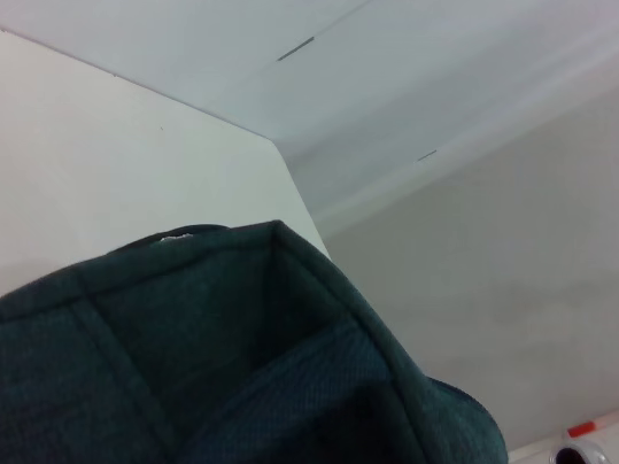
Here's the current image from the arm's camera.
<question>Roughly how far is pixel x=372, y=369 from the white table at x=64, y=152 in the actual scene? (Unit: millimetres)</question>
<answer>I get 339 millimetres.</answer>
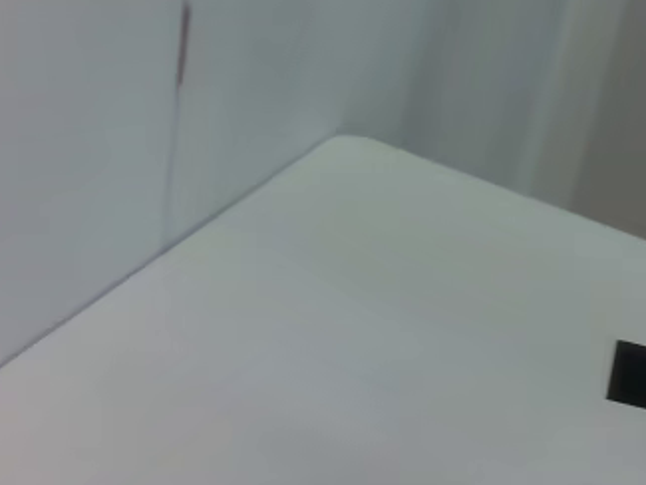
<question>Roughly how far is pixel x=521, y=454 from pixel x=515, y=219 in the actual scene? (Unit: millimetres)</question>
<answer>I get 235 millimetres.</answer>
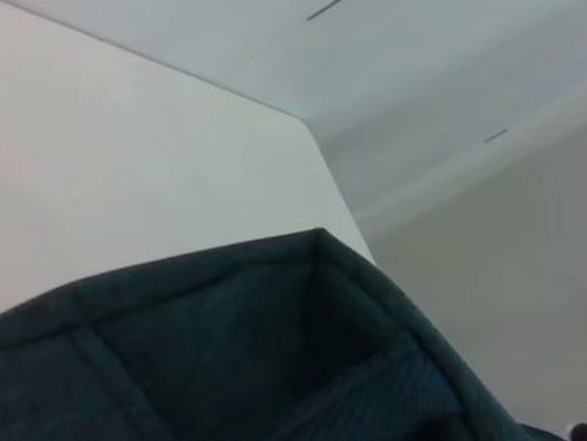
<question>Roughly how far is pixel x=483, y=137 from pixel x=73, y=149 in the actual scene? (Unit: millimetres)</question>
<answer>I get 911 millimetres.</answer>
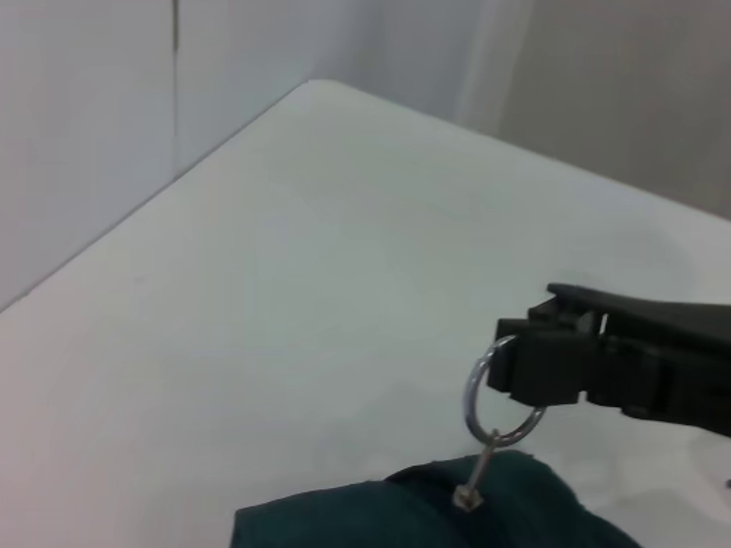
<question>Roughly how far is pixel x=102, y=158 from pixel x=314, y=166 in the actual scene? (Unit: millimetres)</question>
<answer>I get 196 millimetres.</answer>
